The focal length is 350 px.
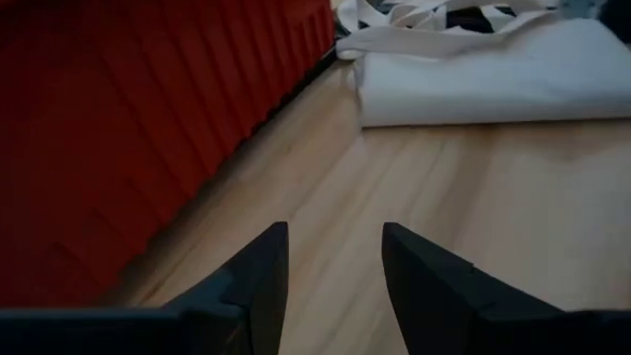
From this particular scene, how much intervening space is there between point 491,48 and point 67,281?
52.6 centimetres

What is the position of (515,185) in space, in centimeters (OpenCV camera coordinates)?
(18.3, 0.7, 32.2)

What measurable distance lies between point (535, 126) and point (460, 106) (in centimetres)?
8.2

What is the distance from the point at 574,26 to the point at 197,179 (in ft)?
1.600

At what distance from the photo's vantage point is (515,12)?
1.728 ft

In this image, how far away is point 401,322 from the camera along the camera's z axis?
9.1cm

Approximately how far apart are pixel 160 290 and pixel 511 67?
0.451 metres

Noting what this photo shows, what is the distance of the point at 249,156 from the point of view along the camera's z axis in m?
0.428

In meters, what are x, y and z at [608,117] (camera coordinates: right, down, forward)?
(0.297, -0.061, 0.356)

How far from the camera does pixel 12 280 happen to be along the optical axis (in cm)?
19.8

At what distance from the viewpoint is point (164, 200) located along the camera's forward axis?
0.294 m

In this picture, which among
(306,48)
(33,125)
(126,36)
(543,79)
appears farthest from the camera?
(306,48)

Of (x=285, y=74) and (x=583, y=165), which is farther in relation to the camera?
(x=285, y=74)

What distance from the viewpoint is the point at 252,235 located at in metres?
0.334

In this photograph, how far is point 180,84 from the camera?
28.5 centimetres

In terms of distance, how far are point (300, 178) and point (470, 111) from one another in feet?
0.651

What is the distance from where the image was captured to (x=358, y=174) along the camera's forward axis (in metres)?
0.371

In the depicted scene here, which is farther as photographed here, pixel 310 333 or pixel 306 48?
pixel 306 48

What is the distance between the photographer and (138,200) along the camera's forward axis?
0.884 ft

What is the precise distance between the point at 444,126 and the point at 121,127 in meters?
0.329

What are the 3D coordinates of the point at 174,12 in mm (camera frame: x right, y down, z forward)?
(-108, -126, 264)

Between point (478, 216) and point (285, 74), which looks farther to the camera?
point (285, 74)

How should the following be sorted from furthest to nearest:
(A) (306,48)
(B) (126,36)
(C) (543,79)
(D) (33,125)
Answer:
1. (A) (306,48)
2. (C) (543,79)
3. (B) (126,36)
4. (D) (33,125)
